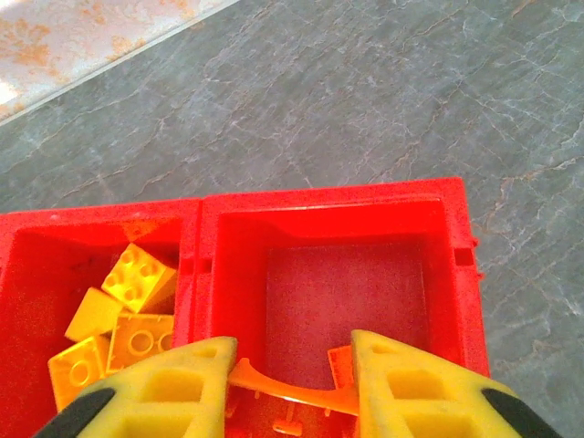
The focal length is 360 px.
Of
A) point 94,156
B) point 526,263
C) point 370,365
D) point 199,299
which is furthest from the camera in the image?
point 94,156

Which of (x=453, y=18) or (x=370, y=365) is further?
(x=453, y=18)

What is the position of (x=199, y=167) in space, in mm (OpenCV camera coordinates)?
(-74, -37, 275)

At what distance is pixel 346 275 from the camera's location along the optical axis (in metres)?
0.224

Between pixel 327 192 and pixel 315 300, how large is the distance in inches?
3.44

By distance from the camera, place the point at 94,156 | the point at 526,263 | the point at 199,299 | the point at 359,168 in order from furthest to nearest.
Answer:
the point at 94,156 > the point at 359,168 > the point at 526,263 > the point at 199,299

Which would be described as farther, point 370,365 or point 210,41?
point 210,41

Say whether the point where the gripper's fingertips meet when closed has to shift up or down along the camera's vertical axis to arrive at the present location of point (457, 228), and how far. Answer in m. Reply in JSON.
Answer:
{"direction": "up", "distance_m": 0.030}

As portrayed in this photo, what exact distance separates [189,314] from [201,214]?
0.047 meters

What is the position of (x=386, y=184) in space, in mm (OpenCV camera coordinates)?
(40, -14, 158)

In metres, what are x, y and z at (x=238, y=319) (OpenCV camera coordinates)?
(-0.029, 0.053, 0.183)

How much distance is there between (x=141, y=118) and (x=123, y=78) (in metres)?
0.052

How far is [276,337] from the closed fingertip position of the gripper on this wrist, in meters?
0.134

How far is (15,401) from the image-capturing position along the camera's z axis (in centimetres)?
18.9

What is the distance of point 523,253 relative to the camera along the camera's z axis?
20.8 cm

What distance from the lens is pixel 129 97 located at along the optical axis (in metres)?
0.314

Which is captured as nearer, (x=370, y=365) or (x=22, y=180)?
(x=370, y=365)

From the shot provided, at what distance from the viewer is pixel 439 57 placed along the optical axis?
10.20 inches

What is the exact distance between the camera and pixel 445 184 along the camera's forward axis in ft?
0.498

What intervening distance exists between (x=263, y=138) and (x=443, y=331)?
0.181 meters

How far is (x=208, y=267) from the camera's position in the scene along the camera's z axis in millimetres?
167

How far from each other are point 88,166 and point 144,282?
0.491ft

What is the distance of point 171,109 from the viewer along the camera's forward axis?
0.299 metres

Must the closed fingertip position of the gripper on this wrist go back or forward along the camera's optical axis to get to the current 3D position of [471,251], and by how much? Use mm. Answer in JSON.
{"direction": "forward", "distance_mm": 48}

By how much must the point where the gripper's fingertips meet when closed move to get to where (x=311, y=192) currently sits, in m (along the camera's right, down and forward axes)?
(0.007, -0.046, 0.071)

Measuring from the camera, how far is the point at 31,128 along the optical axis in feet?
1.082

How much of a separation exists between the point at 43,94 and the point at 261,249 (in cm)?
29.2
